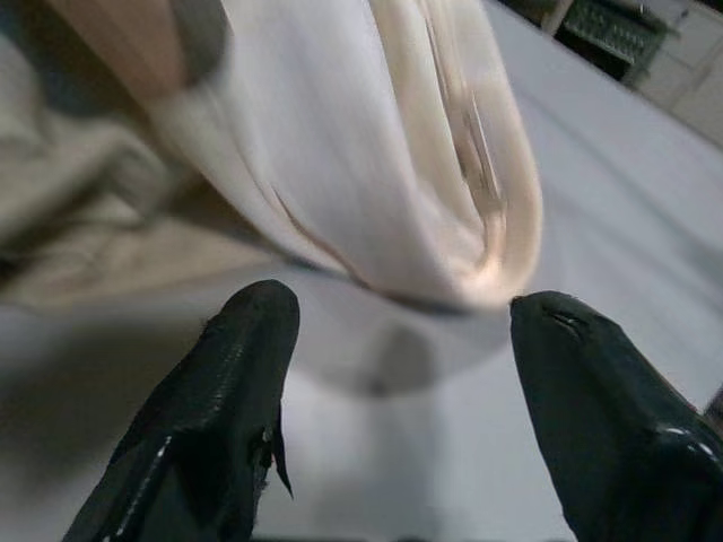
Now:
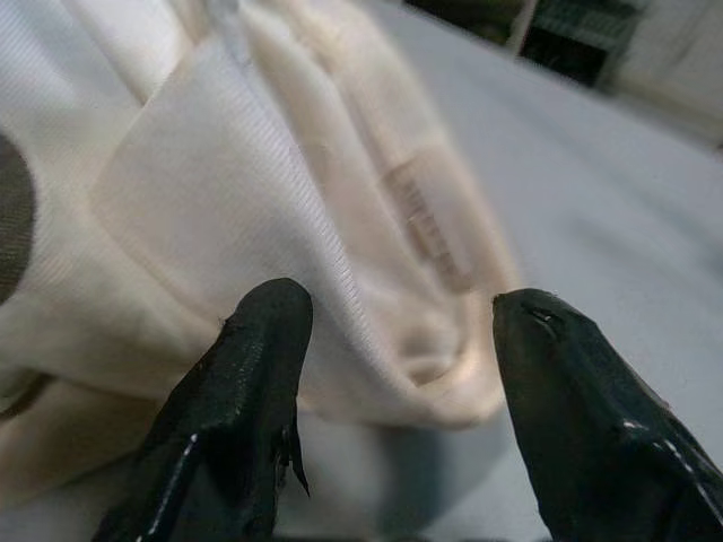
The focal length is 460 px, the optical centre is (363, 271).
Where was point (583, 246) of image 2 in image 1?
[605, 204]
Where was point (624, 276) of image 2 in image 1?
[636, 233]
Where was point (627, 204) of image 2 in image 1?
[645, 180]
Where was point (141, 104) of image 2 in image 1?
out of view
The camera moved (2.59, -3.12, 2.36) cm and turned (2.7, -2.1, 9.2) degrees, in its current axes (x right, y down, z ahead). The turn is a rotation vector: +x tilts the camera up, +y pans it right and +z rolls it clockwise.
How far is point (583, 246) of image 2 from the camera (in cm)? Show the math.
Match in image 1: (605, 204)
Lens distortion: small
With the camera's turn undone = (605, 204) rotated by (-2.7, 2.1, -9.2) degrees = (613, 185)
Shift in y = 185 − 246 = -61 px
Pixels from centre = 185 − 271 = -86 px
Depth = (focal length × move down − pixels from centre × move ahead) / shift = (460 × (-3.12) − (-86) × 2.36) / (-61) = (-1435.2 − (-202.96)) / (-61) = -1232.24 / (-61) = 20.2 cm
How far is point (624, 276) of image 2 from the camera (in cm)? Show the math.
Match in image 1: (636, 233)
Lens distortion: small
With the camera's turn undone = (636, 233) rotated by (-2.7, 2.1, -9.2) degrees = (650, 209)
Shift in y = 209 − 276 = -67 px
Pixels from centre = 209 − 271 = -62 px
Depth = (focal length × move down − pixels from centre × move ahead) / shift = (460 × (-3.12) − (-62) × 2.36) / (-67) = (-1435.2 − (-146.32)) / (-67) = -1288.88 / (-67) = 19.2 cm
